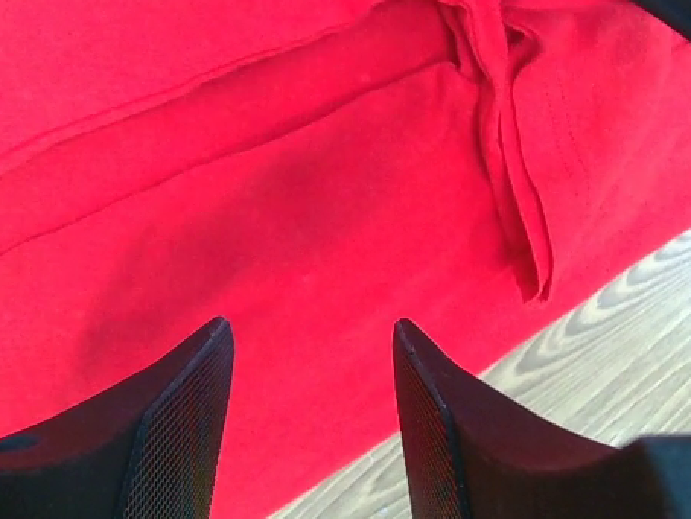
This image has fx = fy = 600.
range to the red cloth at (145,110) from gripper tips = 7.8 cm
